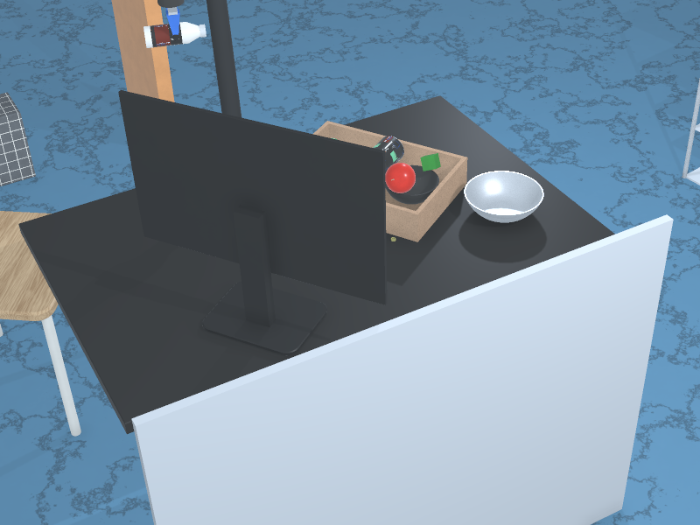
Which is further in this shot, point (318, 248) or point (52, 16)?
point (52, 16)

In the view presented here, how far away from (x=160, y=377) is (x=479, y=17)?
341.6cm

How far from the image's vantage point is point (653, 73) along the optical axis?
4.685 m

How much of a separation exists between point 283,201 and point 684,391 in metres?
1.625

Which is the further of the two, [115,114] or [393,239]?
[115,114]

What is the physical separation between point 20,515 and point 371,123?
1368mm

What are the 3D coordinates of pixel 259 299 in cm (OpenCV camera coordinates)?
(-18.0, 7.4, 222.9)

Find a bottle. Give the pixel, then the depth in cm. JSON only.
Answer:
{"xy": [166, 35], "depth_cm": 266.0}

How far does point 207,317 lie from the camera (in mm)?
2295

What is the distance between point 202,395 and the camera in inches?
76.61

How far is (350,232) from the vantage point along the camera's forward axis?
6.730ft

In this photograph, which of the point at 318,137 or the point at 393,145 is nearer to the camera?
the point at 318,137

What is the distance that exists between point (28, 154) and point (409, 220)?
215.0cm

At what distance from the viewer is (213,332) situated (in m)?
2.264

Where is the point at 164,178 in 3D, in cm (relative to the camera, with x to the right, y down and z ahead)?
(-36.4, -16.4, 219.2)

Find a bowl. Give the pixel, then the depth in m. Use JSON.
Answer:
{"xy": [503, 195], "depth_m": 2.611}

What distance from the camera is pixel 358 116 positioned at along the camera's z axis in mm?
4477

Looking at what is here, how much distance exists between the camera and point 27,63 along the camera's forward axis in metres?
4.933

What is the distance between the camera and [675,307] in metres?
3.490
